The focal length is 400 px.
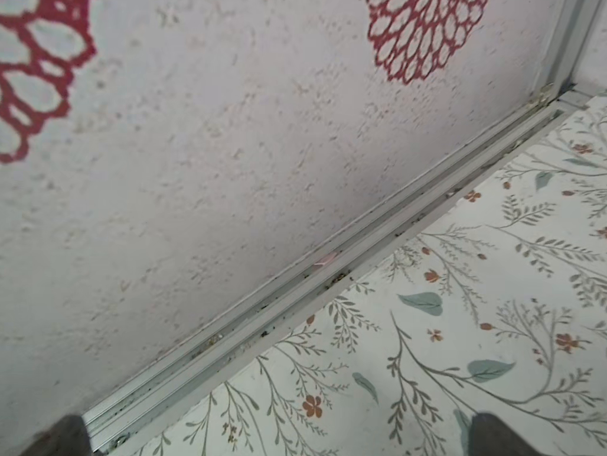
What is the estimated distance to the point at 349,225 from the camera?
41.8 cm

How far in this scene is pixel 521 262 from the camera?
1.085ft

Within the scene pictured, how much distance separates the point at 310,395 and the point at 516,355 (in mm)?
144

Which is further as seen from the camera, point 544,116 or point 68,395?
point 544,116

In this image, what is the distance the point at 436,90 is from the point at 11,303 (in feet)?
1.263

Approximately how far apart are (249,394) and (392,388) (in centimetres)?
9.8

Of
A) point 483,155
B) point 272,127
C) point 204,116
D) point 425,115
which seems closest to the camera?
point 204,116

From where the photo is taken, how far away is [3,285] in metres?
0.230

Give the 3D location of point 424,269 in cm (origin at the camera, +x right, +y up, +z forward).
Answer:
(9.7, -3.1, 33.3)

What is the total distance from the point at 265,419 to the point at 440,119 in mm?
321

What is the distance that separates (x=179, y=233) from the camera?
289mm

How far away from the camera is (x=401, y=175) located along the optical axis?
0.433 metres

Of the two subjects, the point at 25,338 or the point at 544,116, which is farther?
the point at 544,116

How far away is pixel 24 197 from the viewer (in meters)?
0.210

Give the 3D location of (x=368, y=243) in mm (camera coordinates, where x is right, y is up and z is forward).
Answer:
(57, -13, 371)

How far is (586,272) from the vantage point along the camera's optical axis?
320mm

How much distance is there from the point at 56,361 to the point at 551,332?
355mm

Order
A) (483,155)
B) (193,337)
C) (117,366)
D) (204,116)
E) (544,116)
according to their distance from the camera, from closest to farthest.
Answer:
(204,116)
(117,366)
(193,337)
(483,155)
(544,116)

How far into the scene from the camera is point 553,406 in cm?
26.1

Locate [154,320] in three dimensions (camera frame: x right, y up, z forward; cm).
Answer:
(-12.2, -7.0, 32.1)

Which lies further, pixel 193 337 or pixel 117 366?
pixel 193 337

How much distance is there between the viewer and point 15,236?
0.219 meters

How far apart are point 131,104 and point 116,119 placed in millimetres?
12
